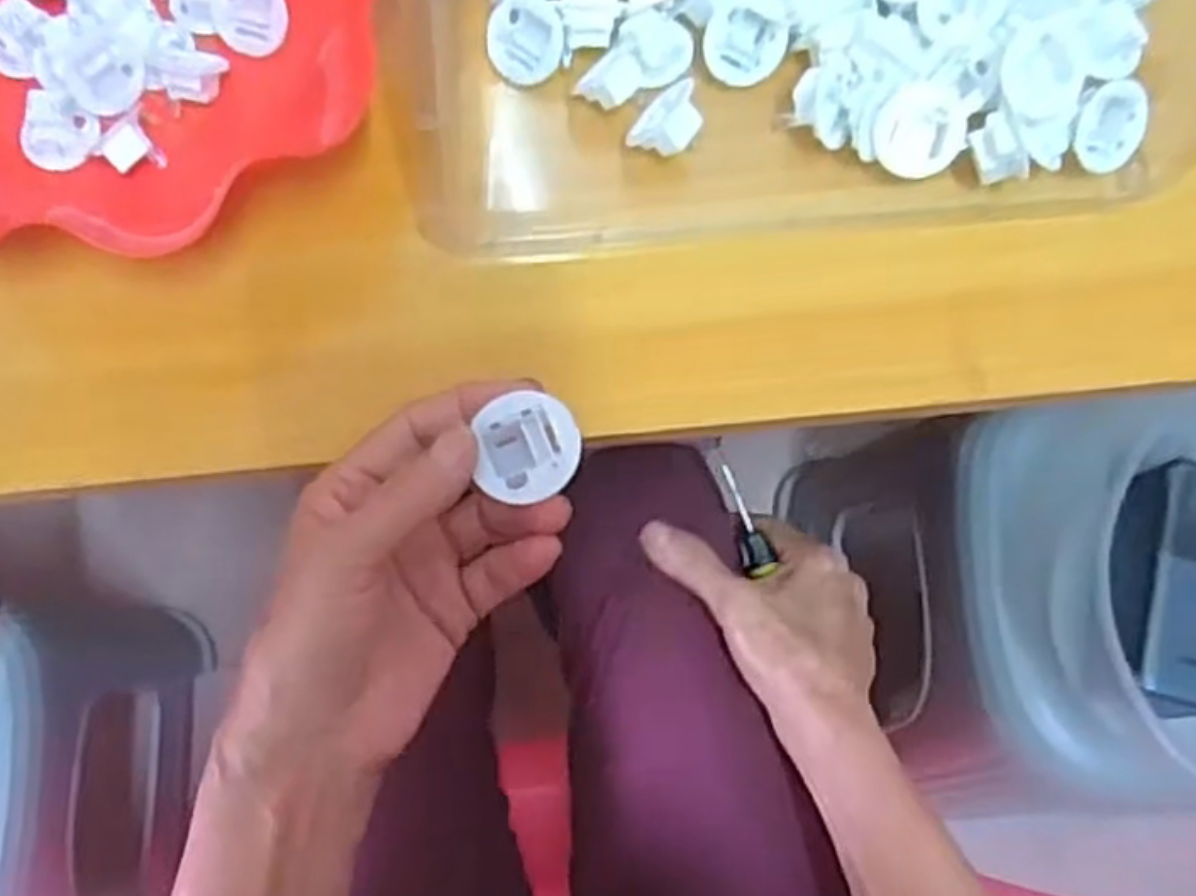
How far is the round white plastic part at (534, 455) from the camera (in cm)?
30.6
